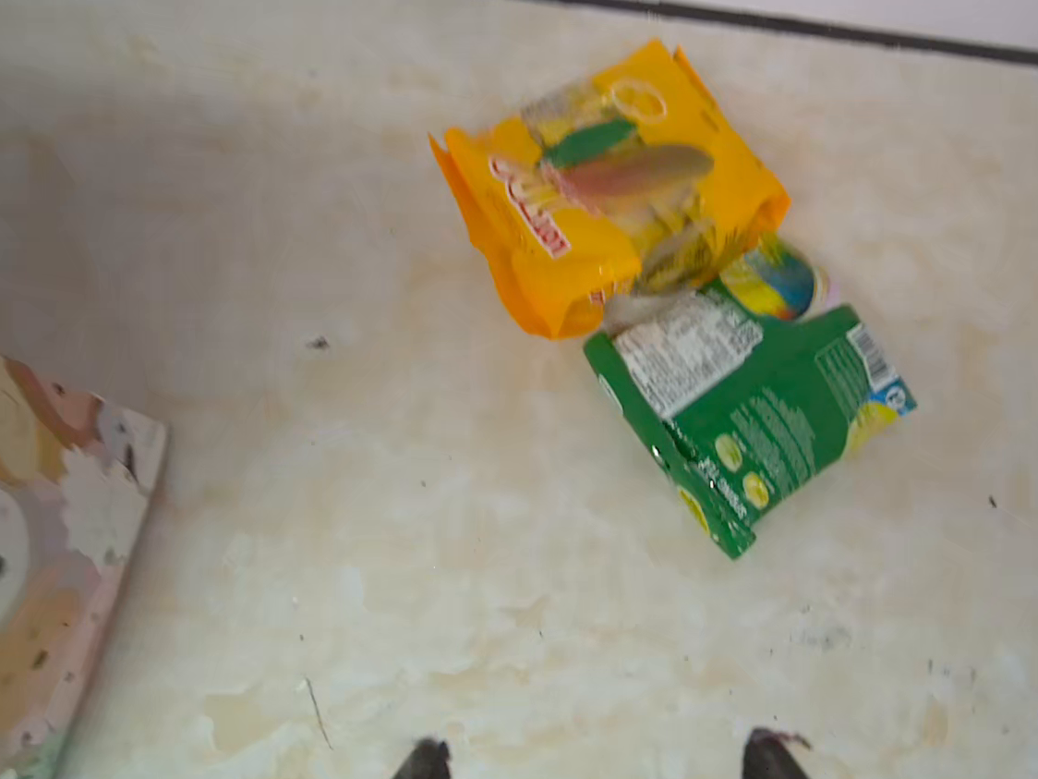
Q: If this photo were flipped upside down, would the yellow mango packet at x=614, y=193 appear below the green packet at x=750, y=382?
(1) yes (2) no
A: (1)
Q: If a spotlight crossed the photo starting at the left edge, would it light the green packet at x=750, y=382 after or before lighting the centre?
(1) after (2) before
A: (1)
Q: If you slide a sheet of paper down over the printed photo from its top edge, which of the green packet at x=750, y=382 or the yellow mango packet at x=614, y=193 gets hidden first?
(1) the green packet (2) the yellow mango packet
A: (2)
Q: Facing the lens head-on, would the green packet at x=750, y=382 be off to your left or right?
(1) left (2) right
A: (1)
